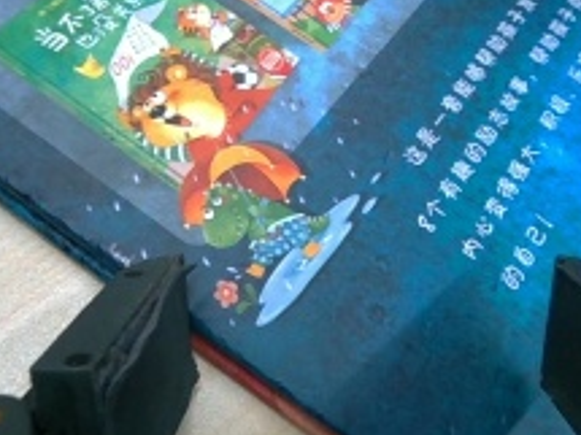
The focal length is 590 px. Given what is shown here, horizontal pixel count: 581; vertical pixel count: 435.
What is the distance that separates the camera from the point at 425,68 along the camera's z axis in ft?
0.531

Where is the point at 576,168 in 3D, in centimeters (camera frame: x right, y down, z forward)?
(7.7, -1.3, 15.4)

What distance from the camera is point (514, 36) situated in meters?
0.172

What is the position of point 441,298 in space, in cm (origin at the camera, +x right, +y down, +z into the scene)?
(3.2, 1.7, 12.0)

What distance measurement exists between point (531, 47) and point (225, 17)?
8.8cm

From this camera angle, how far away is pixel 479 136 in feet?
0.499

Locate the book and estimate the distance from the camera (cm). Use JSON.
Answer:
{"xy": [509, 133], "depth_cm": 15.5}

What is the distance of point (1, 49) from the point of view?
145mm

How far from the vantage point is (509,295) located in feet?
0.408

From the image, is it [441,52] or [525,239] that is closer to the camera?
[525,239]

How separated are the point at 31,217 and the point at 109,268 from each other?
0.030 m

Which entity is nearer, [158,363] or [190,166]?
[158,363]

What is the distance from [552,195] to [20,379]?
0.129m

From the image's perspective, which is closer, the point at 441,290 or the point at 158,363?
the point at 158,363

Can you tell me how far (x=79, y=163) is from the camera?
0.123 m

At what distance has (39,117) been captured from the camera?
0.135 m

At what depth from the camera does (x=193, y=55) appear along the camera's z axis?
0.152 meters

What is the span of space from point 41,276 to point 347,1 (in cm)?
10.9
